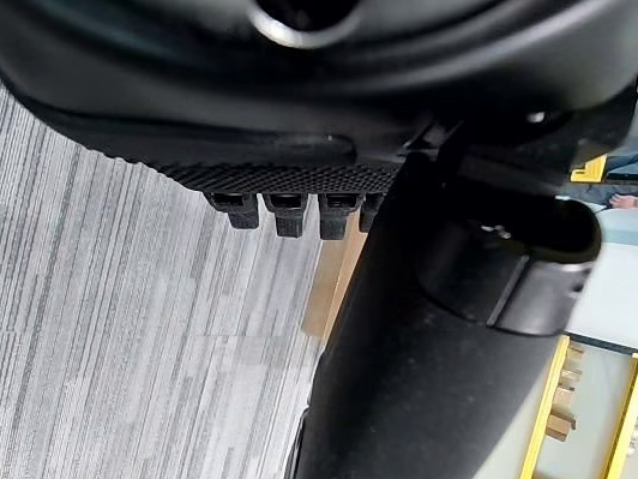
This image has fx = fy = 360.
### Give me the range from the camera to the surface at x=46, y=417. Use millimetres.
632mm

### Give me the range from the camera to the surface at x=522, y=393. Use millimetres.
74mm

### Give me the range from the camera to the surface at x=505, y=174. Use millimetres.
61mm

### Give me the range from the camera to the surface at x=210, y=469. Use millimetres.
967mm

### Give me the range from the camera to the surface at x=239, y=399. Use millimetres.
1008mm

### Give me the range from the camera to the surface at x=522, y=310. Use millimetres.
63mm

